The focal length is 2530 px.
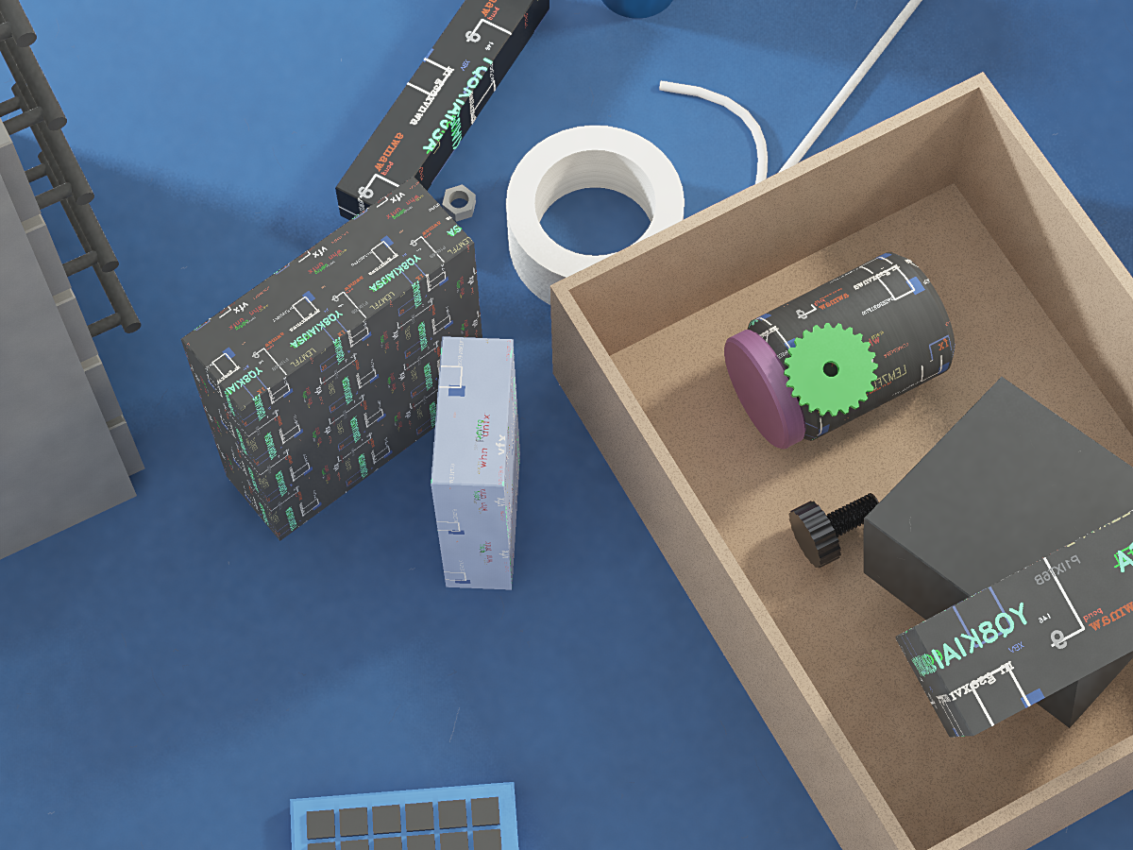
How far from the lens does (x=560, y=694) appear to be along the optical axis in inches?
59.29

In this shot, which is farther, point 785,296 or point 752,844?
point 785,296

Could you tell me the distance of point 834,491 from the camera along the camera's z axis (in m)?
1.555

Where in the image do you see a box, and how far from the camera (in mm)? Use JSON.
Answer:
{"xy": [336, 356], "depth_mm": 1403}

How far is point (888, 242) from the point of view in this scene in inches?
63.99

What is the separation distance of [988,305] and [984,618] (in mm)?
342

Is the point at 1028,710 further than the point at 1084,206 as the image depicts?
No

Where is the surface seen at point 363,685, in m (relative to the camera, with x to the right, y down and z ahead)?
(-0.121, 0.155, 1.509)

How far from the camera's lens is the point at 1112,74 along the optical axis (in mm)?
1679

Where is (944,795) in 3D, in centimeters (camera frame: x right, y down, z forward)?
(22.0, 21.6, 147.5)

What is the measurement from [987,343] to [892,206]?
10.8cm

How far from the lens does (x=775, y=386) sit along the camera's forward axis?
4.923 ft

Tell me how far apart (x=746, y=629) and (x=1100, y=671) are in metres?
0.197

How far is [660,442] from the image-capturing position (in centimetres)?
144.1

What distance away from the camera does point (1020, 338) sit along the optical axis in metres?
1.596

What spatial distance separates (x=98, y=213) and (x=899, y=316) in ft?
1.716

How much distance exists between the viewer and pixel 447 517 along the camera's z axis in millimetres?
1430

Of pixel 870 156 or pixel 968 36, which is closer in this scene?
pixel 870 156
